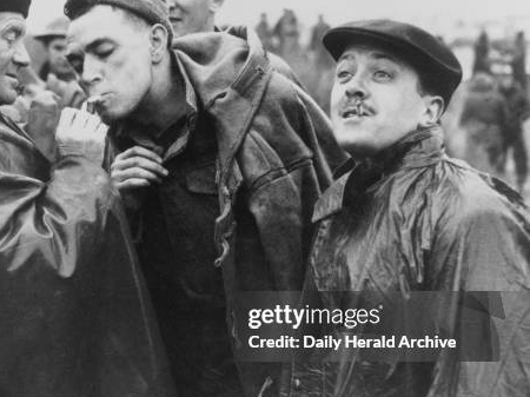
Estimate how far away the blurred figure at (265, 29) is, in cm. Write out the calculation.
Edges: (260, 14), (273, 51)
Physical size ≈ 19.2 cm
Apparent size = sqrt((273 - 260)^2 + (51 - 14)^2) = 39 px
Focal length ≈ 900 px
Distance from the camera = focal length * physical size / apparent size = 900 * 19.2 / 39 = 443.1 cm
